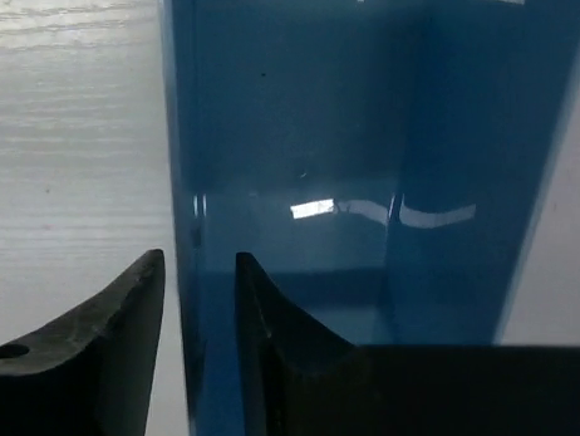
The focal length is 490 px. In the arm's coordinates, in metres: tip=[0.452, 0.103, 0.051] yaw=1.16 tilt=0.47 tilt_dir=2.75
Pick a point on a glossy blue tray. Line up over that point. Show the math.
Glossy blue tray: pixel (372, 55)
Where the gripper would land: (202, 221)
Error right in the picture: about 0.055 m
Error up in the picture: about 0.058 m
Picture right, in the arm's axes = (cos(yaw), sin(yaw)) = (cos(1.16), sin(1.16)) = (0.399, 0.917)
Picture up, in the arm's axes = (-sin(yaw), cos(yaw)) = (-0.917, 0.399)
Move = error right * picture right + error up * picture up = 0.055 * (0.399, 0.917) + 0.058 * (-0.917, 0.399) = (-0.031, 0.074) m
Target = tip + move = (0.452, 0.103) + (-0.031, 0.074) = (0.421, 0.177) m
Distance to move = sqrt((-0.031)^2 + 0.074^2) = 0.080 m
Lined up to begin with (within 0.02 m)? 0.080 >= 0.02, so no
